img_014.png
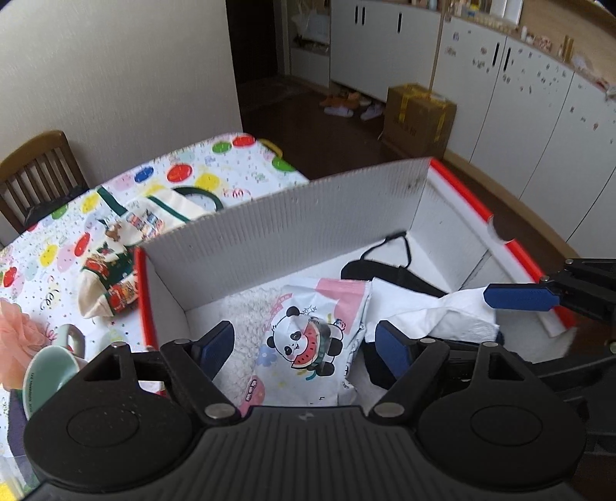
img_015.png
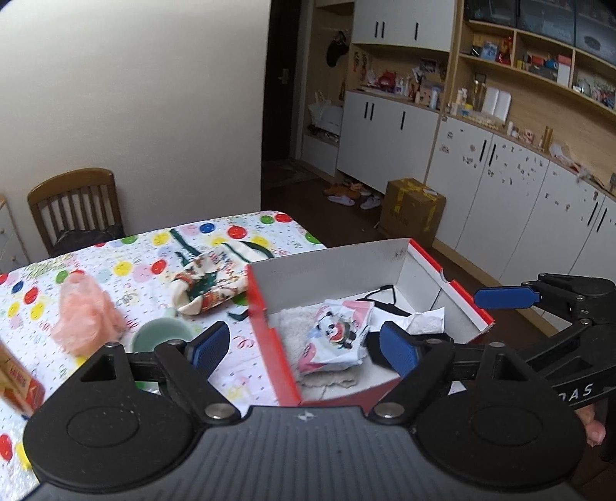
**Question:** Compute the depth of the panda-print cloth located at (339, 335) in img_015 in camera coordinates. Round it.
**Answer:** about 36 centimetres

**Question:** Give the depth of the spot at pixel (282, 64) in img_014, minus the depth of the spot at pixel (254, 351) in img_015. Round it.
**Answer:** 205 centimetres

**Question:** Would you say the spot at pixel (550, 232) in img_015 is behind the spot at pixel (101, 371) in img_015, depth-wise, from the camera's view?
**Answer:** yep

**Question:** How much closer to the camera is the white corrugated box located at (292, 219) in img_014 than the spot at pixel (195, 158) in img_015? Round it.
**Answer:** 92 centimetres

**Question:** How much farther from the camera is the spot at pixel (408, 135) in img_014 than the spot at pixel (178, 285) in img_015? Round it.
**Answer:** 109 centimetres

